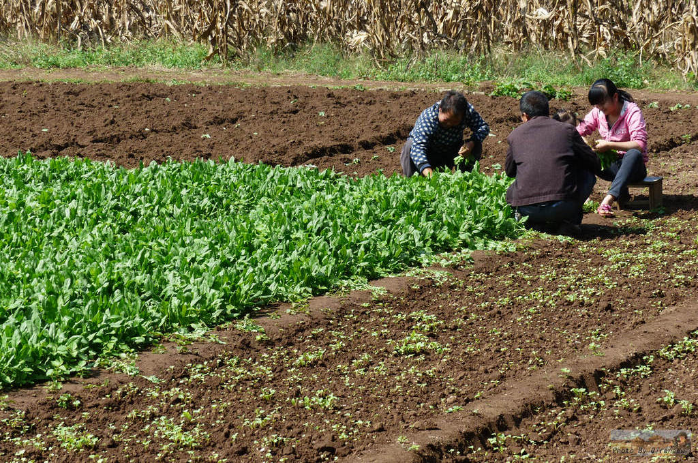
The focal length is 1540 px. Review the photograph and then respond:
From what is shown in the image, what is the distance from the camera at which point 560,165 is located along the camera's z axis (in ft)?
40.7

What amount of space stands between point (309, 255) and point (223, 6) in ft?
78.4

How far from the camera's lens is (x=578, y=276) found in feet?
36.2

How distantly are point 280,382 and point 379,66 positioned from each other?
77.0 feet

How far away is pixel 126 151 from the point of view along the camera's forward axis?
19312mm

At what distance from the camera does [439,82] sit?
1125 inches

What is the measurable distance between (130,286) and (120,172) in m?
5.85

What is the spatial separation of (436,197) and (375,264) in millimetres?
2249

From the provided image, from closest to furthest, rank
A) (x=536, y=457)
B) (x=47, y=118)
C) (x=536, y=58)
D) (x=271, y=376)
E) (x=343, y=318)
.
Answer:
(x=536, y=457) < (x=271, y=376) < (x=343, y=318) < (x=47, y=118) < (x=536, y=58)

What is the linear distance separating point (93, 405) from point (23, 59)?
28154mm

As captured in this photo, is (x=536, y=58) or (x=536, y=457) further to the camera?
(x=536, y=58)

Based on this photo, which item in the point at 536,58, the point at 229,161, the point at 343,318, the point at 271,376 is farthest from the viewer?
the point at 536,58

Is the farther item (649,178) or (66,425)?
(649,178)

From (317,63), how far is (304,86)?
5.02 metres

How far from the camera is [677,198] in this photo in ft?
48.4

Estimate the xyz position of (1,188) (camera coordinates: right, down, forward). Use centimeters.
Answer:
(-325, -40, 1441)

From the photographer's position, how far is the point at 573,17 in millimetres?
28266

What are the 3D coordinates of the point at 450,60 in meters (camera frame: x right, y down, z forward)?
(1.97, -3.31, 29.75)

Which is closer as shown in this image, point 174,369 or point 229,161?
point 174,369

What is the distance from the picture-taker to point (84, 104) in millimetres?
24047

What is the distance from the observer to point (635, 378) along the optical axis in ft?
26.5

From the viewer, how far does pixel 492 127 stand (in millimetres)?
20906

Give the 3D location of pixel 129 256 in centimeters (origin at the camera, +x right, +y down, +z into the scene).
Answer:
(-155, 18, 1087)
